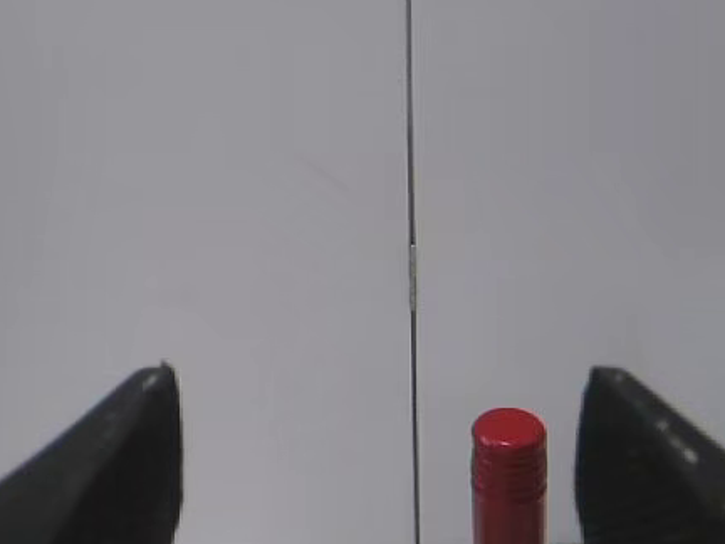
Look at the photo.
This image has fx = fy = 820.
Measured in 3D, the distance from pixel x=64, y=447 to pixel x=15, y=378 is 17.8 in.
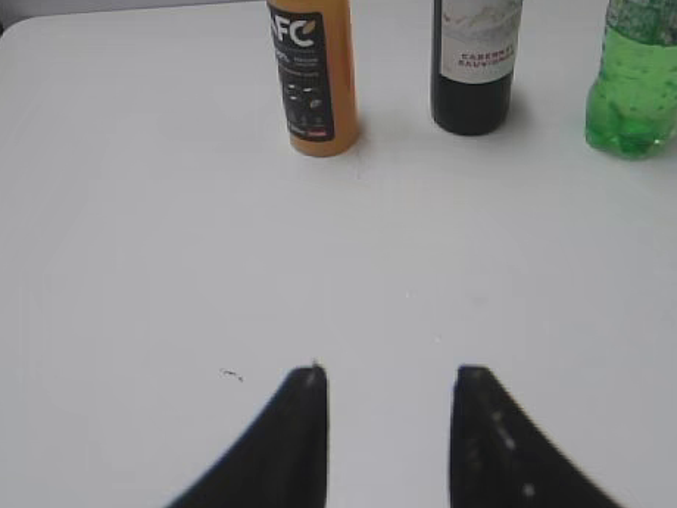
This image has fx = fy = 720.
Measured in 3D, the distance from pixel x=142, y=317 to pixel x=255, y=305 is 2.6 in.
